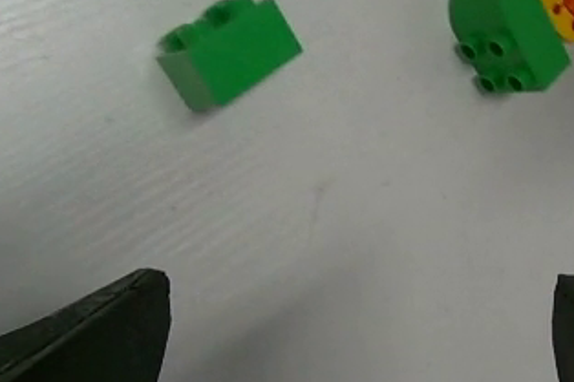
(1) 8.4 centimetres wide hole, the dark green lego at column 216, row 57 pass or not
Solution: yes
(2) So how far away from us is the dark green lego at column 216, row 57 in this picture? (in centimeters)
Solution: Estimated at 20.5 centimetres.
